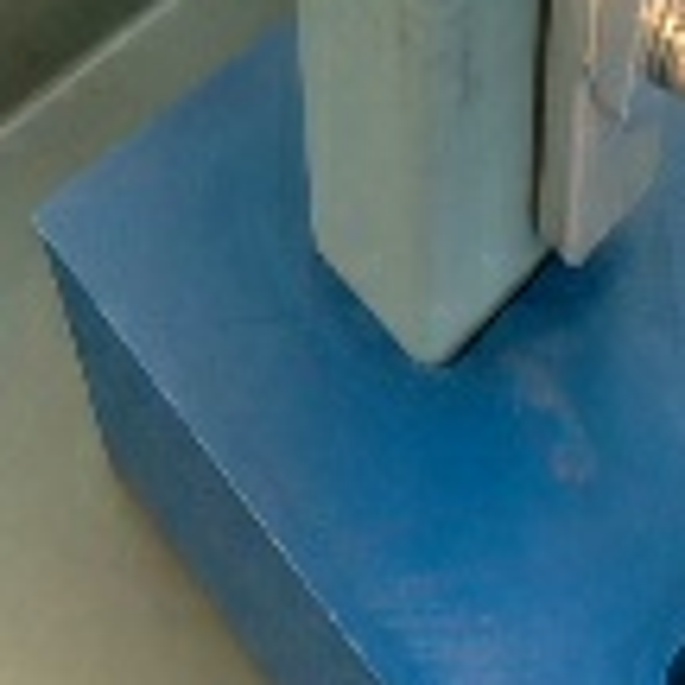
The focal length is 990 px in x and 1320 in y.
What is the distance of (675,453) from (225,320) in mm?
63

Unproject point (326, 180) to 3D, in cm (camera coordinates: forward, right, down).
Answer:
(13.4, -0.2, -1.6)

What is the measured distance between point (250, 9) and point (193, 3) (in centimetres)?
1.4

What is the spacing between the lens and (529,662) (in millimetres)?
115

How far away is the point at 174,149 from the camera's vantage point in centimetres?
15.7

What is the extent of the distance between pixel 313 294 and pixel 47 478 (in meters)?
0.07

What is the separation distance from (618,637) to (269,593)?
0.159ft

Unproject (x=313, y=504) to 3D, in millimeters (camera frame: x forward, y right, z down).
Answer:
(127, -3, 15)

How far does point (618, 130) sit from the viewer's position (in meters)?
0.12

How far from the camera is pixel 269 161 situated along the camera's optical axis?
15.5 centimetres

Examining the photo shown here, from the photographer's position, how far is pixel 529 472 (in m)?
0.13

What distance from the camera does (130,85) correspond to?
23.5 cm

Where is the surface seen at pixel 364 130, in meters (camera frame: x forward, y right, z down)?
(0.122, 0.003, -0.020)

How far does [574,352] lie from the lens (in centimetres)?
13.6

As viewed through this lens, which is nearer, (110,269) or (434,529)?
(434,529)

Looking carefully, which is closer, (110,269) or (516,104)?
(516,104)

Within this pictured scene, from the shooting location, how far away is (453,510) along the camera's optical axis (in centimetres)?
12.5

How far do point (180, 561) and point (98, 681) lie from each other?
0.02 meters

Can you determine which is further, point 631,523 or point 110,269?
point 110,269

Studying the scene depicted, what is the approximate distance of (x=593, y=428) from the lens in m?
0.13

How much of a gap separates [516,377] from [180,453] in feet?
0.15
